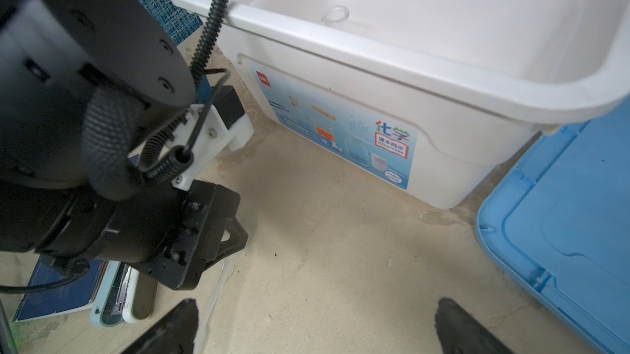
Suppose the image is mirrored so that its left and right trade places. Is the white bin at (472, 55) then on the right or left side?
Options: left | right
left
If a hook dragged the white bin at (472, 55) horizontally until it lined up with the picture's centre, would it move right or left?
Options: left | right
left
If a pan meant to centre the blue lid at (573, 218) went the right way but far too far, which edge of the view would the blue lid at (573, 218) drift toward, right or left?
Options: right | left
left
